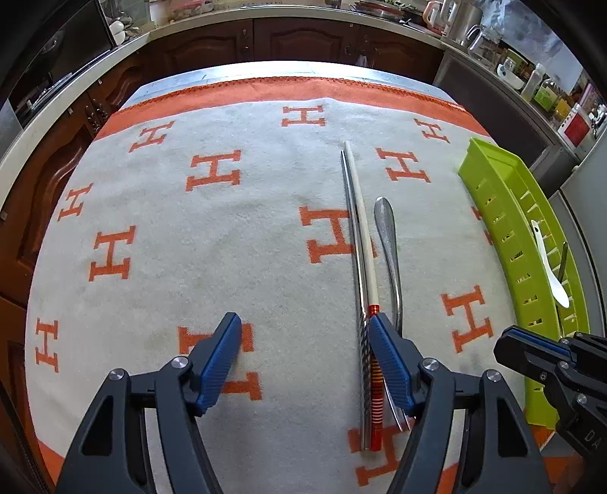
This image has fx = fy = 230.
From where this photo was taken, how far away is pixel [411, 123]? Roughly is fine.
24 centimetres.
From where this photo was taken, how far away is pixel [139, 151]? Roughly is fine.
19 centimetres.
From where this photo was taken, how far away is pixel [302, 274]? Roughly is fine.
14 centimetres.
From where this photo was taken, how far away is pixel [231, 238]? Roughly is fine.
15 centimetres.
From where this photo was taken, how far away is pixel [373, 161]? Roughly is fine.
19 centimetres.
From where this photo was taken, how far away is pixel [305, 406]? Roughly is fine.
11 centimetres.
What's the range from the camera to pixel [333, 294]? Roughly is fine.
14 centimetres.
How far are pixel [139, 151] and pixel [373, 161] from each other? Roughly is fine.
24 centimetres.
